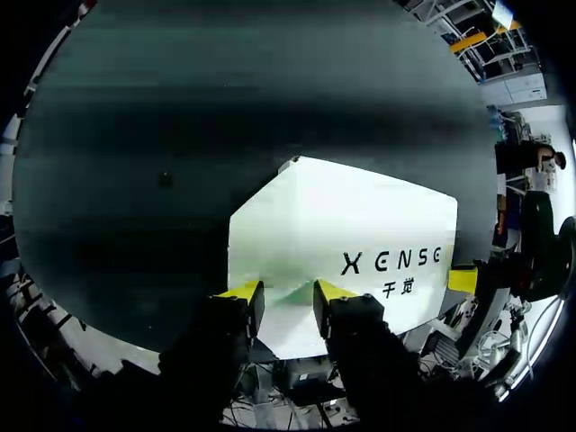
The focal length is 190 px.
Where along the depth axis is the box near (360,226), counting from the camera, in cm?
11.9
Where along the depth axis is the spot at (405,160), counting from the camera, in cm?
17.6
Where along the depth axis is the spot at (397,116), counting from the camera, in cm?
17.1
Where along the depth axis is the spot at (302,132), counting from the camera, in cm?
14.6
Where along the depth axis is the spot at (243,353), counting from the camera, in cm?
6.2
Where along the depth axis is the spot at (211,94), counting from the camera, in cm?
12.5
